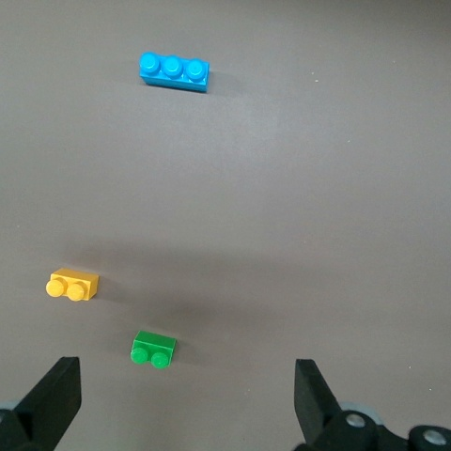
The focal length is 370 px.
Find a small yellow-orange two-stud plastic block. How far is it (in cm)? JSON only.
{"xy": [72, 284], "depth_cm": 54.1}
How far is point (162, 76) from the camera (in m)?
0.509
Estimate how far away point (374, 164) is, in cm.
55.6
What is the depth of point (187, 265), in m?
0.583
